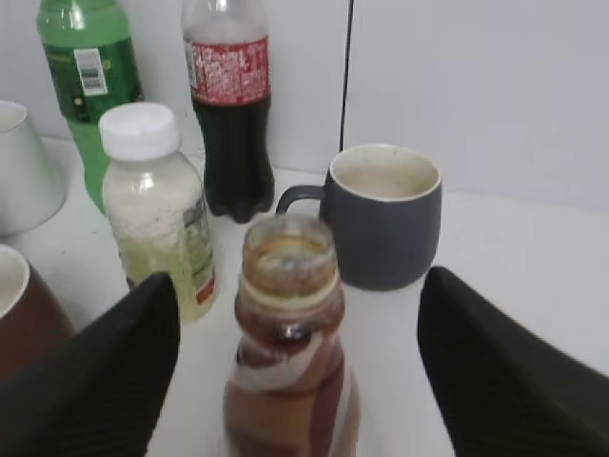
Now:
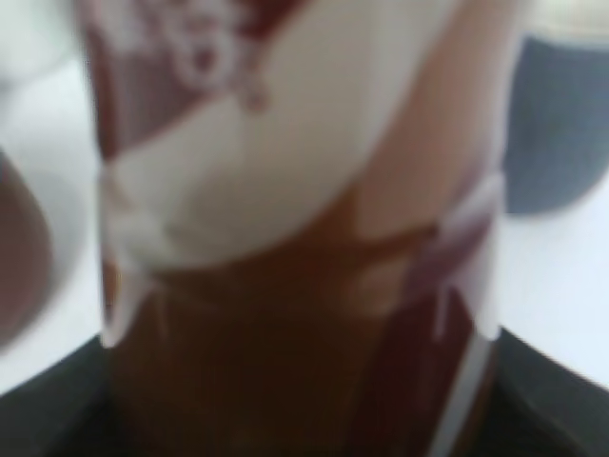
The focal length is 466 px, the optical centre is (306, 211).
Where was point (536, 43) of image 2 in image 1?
[364, 197]
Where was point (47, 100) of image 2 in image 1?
[45, 242]
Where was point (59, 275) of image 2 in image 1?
hidden
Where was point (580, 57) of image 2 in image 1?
[388, 203]
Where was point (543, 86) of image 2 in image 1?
[373, 219]
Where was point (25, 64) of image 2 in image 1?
[25, 216]
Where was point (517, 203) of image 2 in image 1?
[377, 283]
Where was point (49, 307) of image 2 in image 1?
hidden
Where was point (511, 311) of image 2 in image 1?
[377, 353]
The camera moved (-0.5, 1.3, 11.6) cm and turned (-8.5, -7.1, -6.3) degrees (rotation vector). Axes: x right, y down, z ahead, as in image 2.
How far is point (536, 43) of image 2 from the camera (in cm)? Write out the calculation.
In image 1: (364, 197)
Lens distortion: small
Corrected for the turn = (364, 197) rotated by (8.5, 7.1, 6.3) degrees = (430, 136)
Disparity in x = 430 − 536 = -106 px
Pixels from centre = 430 − 306 = 124 px
Depth = (focal length × move right − pixels from centre × move ahead) / disparity = (466 × (-0.5) − 124 × 11.6) / (-106) = (-233 − 1438.4) / (-106) = -1671.4 / (-106) = 15.8 cm
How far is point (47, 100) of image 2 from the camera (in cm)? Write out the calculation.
In image 1: (45, 242)
Lens distortion: small
Corrected for the turn = (45, 242) rotated by (8.5, 7.1, 6.3) degrees = (117, 149)
Disparity in x = 117 − 47 = 70 px
Pixels from centre = 117 − 306 = -189 px
Depth = (focal length × move right − pixels from centre × move ahead) / disparity = (466 × (-0.5) − (-189) × 11.6) / 70 = (-233 − (-2192.4)) / 70 = 1959.4 / 70 = 28.0 cm
